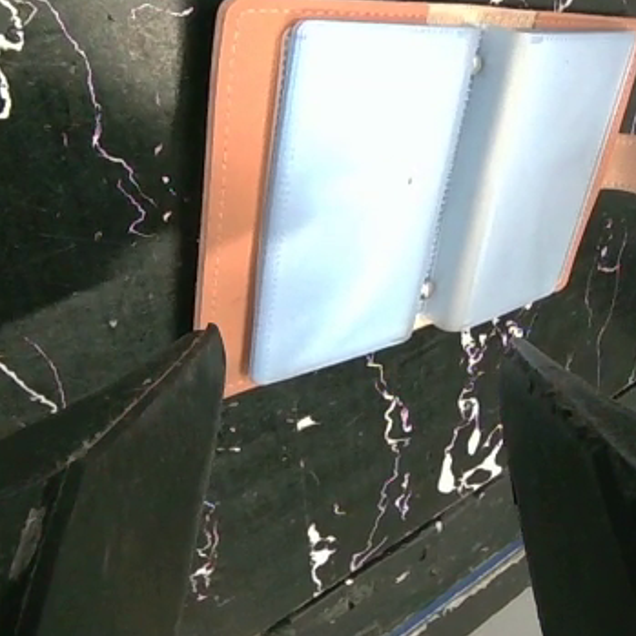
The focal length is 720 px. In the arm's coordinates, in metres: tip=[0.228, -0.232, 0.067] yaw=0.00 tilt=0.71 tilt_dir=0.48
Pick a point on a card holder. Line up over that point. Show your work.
Card holder: pixel (412, 157)
Going straight down, the gripper lands at: (267, 268)
Error right in the image ≈ 0.045 m
Error up in the image ≈ 0.017 m
Image right, in the arm's axes = (cos(yaw), sin(yaw)) = (cos(0.00), sin(0.00)) = (1.000, 0.000)
Image up, in the arm's axes = (-sin(yaw), cos(yaw)) = (0.000, 1.000)
Move = error right × image right + error up × image up = 0.045 × (1.000, 0.000) + 0.017 × (0.000, 1.000) = (0.045, 0.017) m
Goal = tip + move = (0.228, -0.232) + (0.045, 0.017) = (0.273, -0.215) m
Length of the move = √(0.045² + 0.017²) = 0.048 m
Lined up to begin with (within 0.02 m)? 0.048 ≥ 0.02, so no
